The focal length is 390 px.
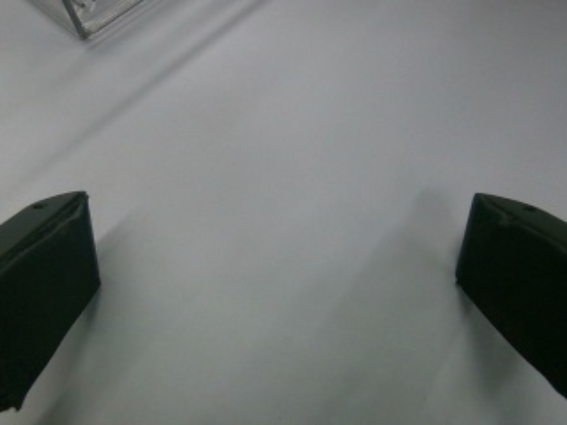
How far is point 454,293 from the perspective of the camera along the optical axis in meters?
0.099

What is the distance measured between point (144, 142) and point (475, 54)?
4.49 inches

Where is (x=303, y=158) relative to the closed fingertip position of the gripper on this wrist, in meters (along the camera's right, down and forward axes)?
(0.005, -0.018, 0.002)

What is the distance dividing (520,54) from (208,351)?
14.0 centimetres

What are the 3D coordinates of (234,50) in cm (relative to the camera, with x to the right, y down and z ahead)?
(-1.7, -5.5, 12.8)

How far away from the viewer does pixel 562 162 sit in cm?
12.0

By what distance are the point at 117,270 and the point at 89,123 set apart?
0.158 ft

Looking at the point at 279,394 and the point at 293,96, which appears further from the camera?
the point at 293,96

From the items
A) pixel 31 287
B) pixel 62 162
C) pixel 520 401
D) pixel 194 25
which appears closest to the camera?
pixel 31 287

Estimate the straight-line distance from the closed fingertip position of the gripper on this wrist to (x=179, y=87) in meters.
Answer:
0.055

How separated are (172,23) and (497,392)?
144 mm

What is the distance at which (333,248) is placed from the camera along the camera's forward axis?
0.103 metres

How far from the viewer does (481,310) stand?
3.65 inches

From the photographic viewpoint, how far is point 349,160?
0.376ft

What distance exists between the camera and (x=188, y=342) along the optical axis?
0.091m

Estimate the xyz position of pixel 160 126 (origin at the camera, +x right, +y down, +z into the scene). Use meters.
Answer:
(-0.037, -0.026, 0.114)

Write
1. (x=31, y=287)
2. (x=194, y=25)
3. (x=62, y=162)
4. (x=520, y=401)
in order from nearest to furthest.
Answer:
(x=31, y=287) → (x=520, y=401) → (x=62, y=162) → (x=194, y=25)

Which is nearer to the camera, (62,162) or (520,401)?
(520,401)

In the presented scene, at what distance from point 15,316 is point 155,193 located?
5.3 cm

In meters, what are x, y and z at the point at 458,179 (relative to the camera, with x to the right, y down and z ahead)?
(0.050, -0.009, 0.115)

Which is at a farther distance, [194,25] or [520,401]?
[194,25]

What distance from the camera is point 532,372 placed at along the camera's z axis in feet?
0.287

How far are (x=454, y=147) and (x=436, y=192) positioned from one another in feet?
0.056

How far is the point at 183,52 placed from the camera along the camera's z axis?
0.126 m

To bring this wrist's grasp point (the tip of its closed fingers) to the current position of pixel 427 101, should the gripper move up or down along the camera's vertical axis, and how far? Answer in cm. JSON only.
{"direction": "up", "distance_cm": 3.7}

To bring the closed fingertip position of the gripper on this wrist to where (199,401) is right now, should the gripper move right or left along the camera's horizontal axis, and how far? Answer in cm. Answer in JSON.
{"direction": "left", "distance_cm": 2.0}

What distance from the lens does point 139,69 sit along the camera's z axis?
0.122 metres
